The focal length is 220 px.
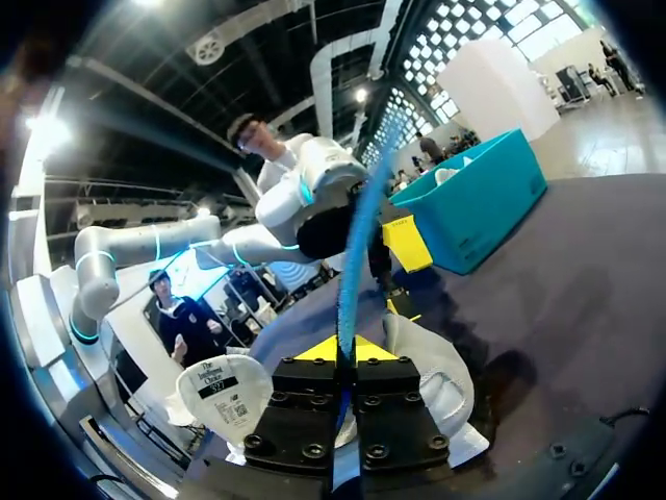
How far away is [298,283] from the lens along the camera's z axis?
11.159ft

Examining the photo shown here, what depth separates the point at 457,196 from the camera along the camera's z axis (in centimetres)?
28.1

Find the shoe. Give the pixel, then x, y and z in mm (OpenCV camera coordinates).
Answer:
(432, 381), at (48, 71, 102)

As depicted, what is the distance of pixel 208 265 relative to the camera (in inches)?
21.84

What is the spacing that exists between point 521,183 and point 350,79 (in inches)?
291.91

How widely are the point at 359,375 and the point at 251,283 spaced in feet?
15.39

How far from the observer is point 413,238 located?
15.6cm

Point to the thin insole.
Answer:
(363,220)

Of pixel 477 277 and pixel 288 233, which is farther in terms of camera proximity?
pixel 288 233

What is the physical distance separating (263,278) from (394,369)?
4848 millimetres

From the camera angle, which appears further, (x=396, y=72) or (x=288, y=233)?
(x=396, y=72)

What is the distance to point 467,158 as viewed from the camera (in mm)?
457

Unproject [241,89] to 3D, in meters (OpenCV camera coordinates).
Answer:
(-2.533, -4.001, 3.656)

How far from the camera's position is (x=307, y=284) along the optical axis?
358.2 cm

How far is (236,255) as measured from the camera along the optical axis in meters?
0.50

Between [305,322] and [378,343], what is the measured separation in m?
0.36

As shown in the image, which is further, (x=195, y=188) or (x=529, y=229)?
(x=195, y=188)

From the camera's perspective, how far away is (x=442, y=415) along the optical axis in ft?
0.32

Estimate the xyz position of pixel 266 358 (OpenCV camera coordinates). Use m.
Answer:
(-0.231, 0.294, 0.549)
